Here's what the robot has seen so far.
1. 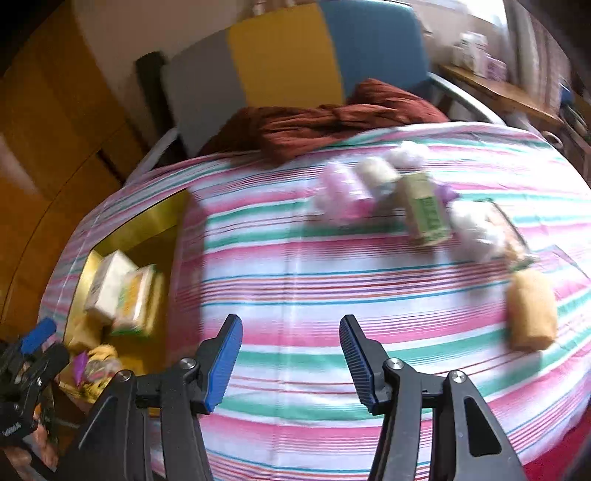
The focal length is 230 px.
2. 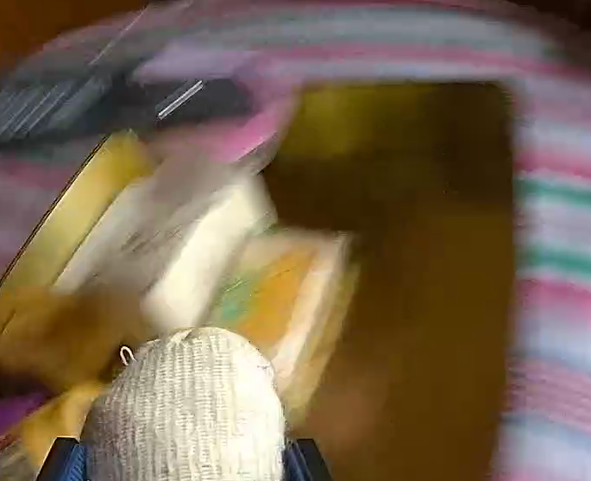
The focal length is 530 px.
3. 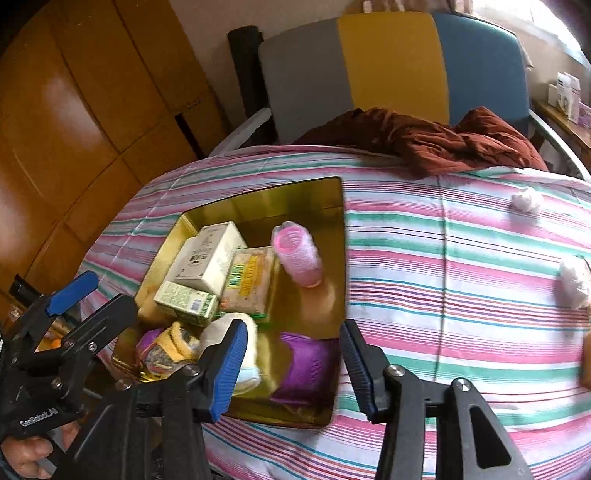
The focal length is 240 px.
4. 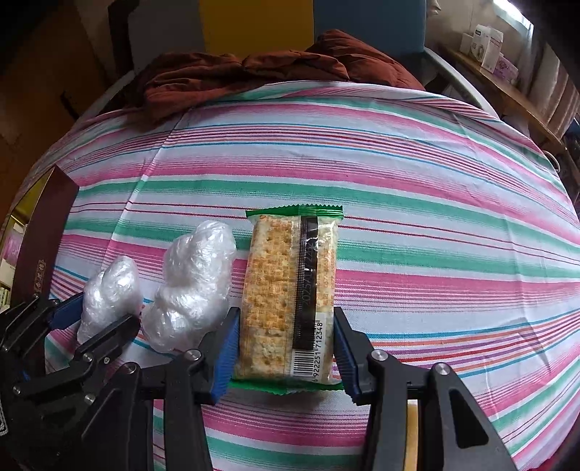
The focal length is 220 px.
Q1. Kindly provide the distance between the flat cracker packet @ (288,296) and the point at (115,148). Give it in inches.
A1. 12.0 inches

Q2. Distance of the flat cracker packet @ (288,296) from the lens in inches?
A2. 4.3 inches

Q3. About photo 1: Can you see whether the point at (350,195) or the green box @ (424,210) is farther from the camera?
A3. The point at (350,195)

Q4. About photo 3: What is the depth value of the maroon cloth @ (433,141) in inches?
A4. 12.7 inches

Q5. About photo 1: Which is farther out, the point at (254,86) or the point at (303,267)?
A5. The point at (254,86)

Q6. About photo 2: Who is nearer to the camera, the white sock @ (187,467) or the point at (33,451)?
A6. The white sock @ (187,467)

